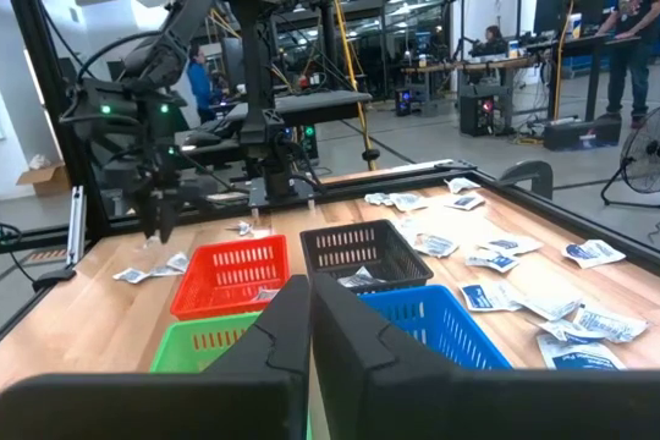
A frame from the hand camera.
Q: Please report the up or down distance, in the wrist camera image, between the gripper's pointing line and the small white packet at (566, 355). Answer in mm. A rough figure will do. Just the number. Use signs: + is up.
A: -153
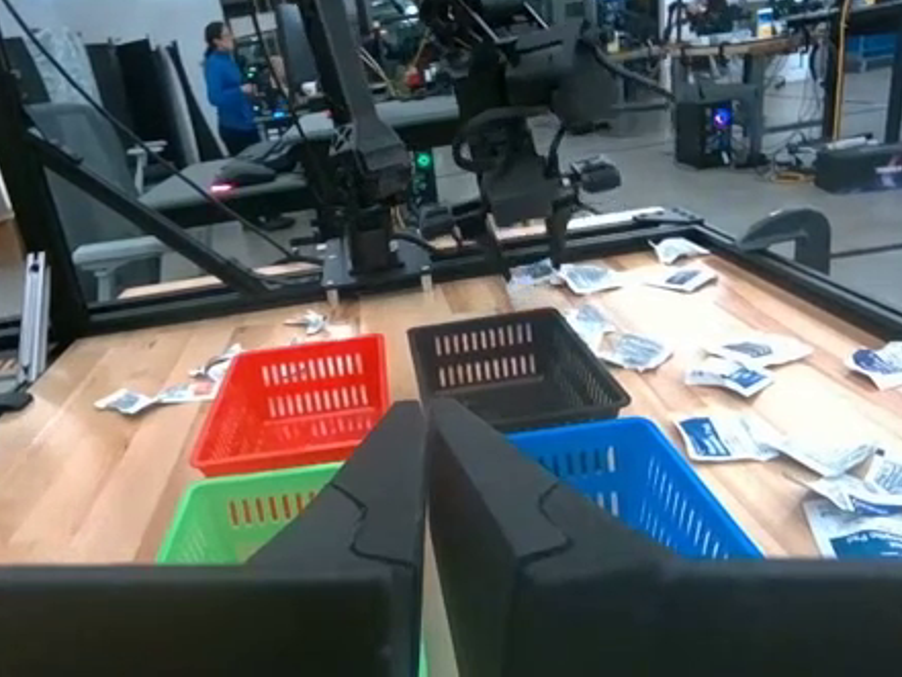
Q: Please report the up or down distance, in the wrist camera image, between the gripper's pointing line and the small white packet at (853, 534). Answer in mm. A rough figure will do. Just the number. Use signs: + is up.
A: -153
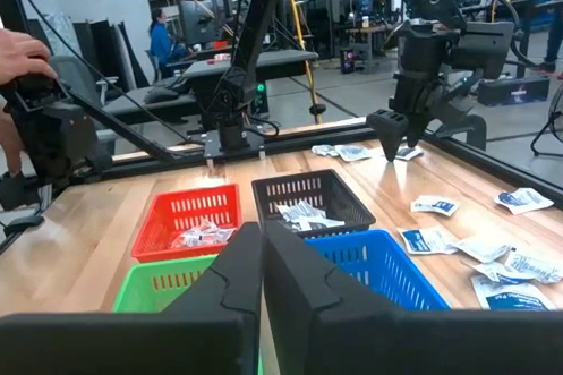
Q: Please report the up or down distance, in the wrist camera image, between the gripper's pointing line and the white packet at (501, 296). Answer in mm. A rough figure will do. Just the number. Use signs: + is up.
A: -150
